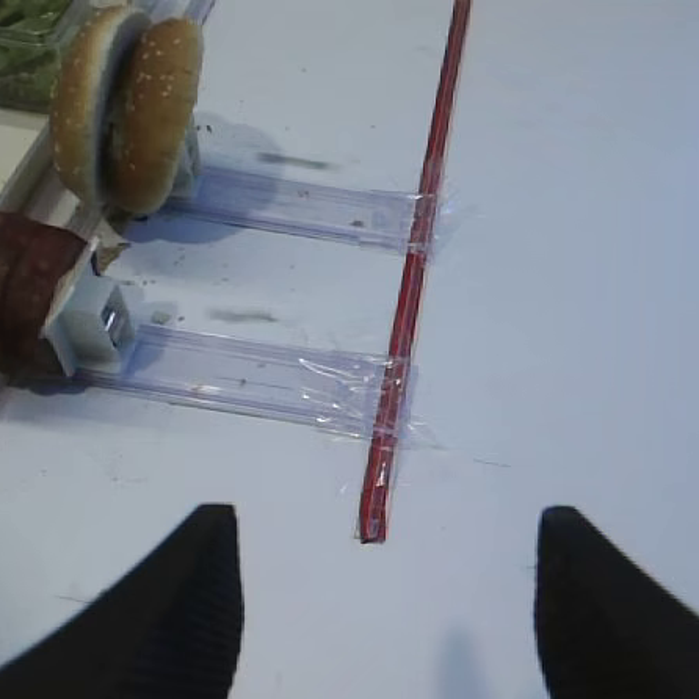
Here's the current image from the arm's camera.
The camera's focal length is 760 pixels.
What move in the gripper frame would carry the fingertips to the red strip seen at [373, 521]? 5 mm left / 99 mm down / 158 mm forward.
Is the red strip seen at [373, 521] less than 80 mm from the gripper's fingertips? Nope.
